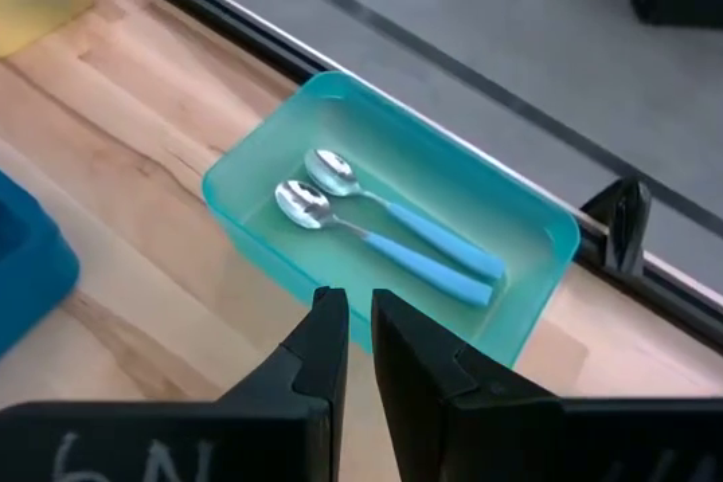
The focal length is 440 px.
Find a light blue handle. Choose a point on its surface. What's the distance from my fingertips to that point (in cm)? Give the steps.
Where the fingertips would meet: pixel (369, 313), depth ≈ 10.9 cm
Light blue handle: pixel (450, 281), depth ≈ 28.1 cm
Forward = object depth - fingertip depth = 28.1 - 10.9 = 17.2 cm
Right of the fingertips ≈ 6.9 cm
Down from the fingertips ≈ 0.9 cm
Total distance = √(forward² + right² + down²) = √(17.2² + 6.9² + 0.9²) = 18.6 cm
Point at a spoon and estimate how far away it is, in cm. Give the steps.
Location: (304, 204)
Opposite edges: (275, 191), (489, 297)
Apparent span = √((489 - 275)² + (297 - 191)²) = 239 px
True span ≈ 15.4 cm
Distance from the camera = focal length · true span / apparent span = 440 · 15.4 / 239 = 28.4 cm
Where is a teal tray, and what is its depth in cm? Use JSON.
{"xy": [417, 167], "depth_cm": 29.9}
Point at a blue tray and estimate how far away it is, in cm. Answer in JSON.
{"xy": [4, 294], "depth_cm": 21.9}
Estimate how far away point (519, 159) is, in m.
1.41
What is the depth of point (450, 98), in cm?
150.9
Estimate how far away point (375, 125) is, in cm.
29.5
